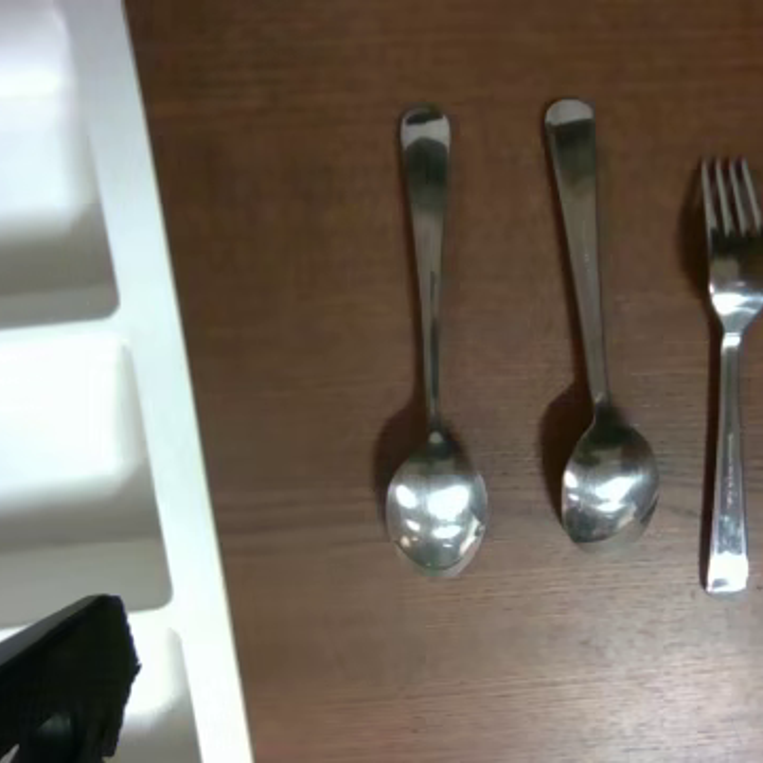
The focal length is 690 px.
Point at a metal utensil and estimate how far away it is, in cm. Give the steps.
Pixel: (439, 494)
Opposite edges: (436, 109), (436, 575)
Size in the image = 575 - 109 = 466 px
Real size ≈ 19.0 cm
Distance from the camera = focal length * real size / size in the image = 690 * 19.0 / 466 = 28.1 cm
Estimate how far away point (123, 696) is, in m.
0.095
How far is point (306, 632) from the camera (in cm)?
29.4
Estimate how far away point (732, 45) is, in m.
0.276
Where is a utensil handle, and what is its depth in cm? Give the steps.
Pixel: (571, 128)
Opposite edges: (567, 100), (597, 406)
Size in the image = sqrt((597 - 567)^2 + (406 - 100)^2) = 307 px
Real size ≈ 12.3 cm
Distance from the camera = focal length * real size / size in the image = 690 * 12.3 / 307 = 27.6 cm
